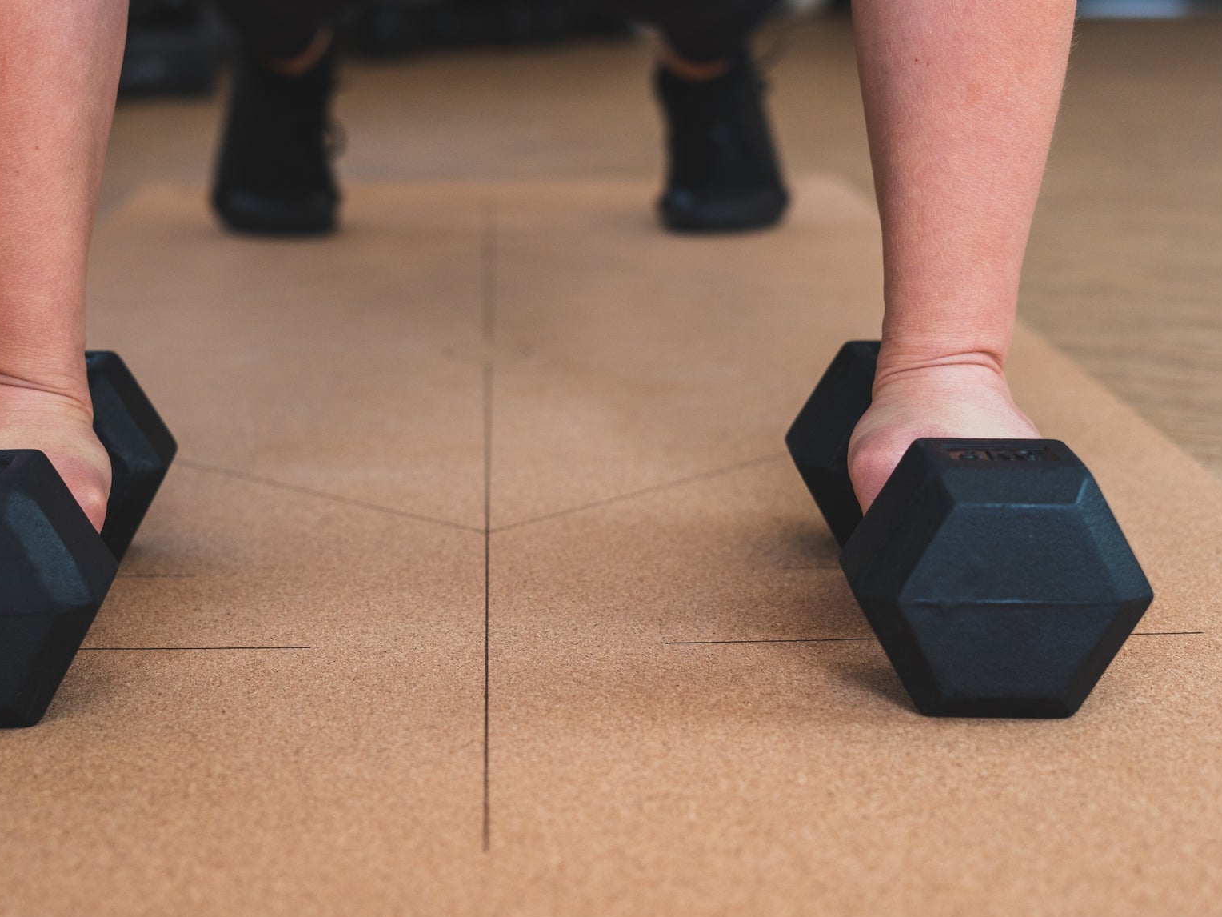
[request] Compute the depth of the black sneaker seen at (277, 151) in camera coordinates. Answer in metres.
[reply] About 1.462 m.
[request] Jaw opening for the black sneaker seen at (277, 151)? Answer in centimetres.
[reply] About 7.5 cm.
